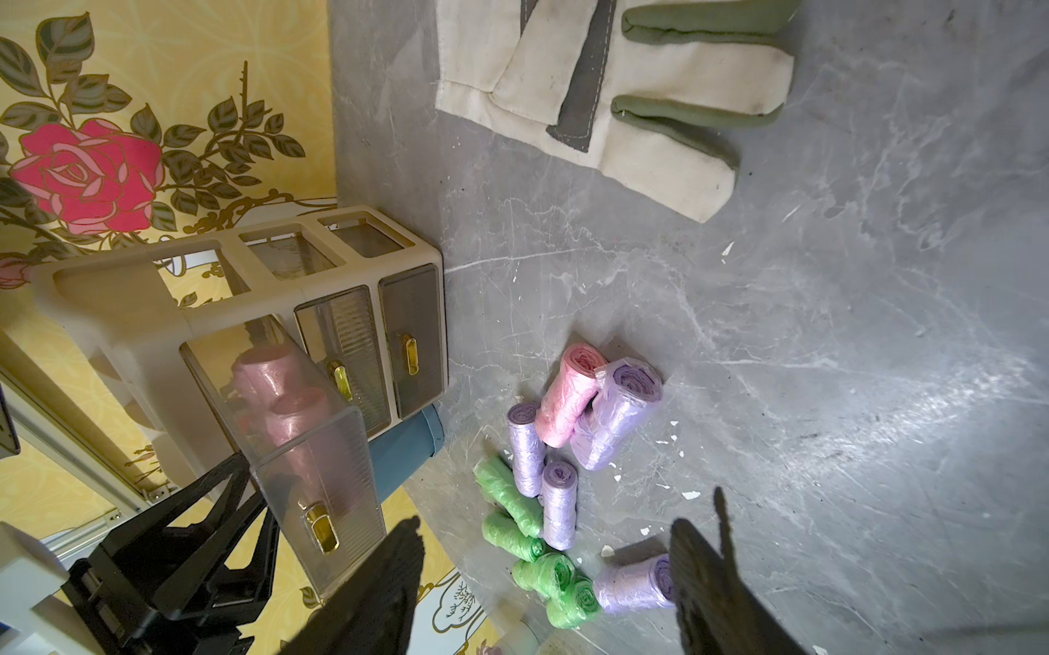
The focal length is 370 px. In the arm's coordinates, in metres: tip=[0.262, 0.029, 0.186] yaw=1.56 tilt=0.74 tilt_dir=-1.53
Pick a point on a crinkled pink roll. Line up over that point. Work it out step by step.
Crinkled pink roll: pixel (573, 387)
Going straight down, the gripper lands at: (753, 305)
Gap right in the image ~ -0.098 m
Gap up in the image ~ -0.088 m
Image right, in the arm's axes = (cos(yaw), sin(yaw)) = (cos(1.56), sin(1.56)) = (0.011, 1.000)
Image up, in the arm's axes = (-sin(yaw), cos(yaw)) = (-1.000, 0.011)
Move = gap right * image right + gap up * image up = -0.098 * (0.011, 1.000) + (-0.088) * (-1.000, 0.011) = (0.087, -0.099) m
Goal = tip + move = (0.262, 0.029) + (0.087, -0.099) = (0.349, -0.070) m
Length of the move = sqrt(0.087**2 + (-0.099)**2) = 0.132 m
Lined up to begin with (within 0.02 m)? 0.132 >= 0.02, so no
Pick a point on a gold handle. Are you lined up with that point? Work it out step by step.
Gold handle: pixel (410, 339)
Going straight down, the gripper lands at: (753, 305)
Gap right in the image ~ -0.302 m
Gap up in the image ~ -0.116 m
Image right, in the arm's axes = (cos(yaw), sin(yaw)) = (cos(1.56), sin(1.56)) = (0.011, 1.000)
Image up, in the arm's axes = (-sin(yaw), cos(yaw)) = (-1.000, 0.011)
Move = gap right * image right + gap up * image up = -0.302 * (0.011, 1.000) + (-0.116) * (-1.000, 0.011) = (0.113, -0.303) m
Goal = tip + move = (0.262, 0.029) + (0.113, -0.303) = (0.375, -0.274) m
Length of the move = sqrt(0.113**2 + (-0.303)**2) = 0.323 m
Lined up (within 0.02 m)? 0.323 >= 0.02, so no
